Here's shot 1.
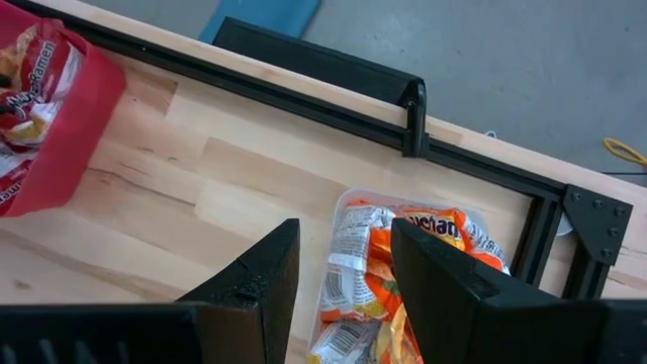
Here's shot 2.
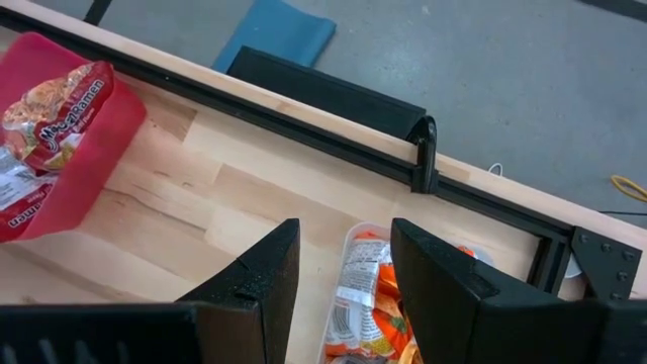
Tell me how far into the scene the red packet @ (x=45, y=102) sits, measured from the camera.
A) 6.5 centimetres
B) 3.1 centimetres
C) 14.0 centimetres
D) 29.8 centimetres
D) 29.8 centimetres
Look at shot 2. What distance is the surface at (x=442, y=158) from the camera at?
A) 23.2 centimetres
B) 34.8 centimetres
B) 34.8 centimetres
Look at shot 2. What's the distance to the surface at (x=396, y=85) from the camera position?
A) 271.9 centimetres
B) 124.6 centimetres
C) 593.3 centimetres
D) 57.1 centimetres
B) 124.6 centimetres
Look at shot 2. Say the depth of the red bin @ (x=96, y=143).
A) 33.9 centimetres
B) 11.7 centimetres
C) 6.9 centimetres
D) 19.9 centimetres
A) 33.9 centimetres
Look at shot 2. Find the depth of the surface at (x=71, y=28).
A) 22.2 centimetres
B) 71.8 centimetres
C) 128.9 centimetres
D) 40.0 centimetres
D) 40.0 centimetres
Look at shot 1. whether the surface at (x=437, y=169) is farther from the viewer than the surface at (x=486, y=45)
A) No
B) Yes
A) No
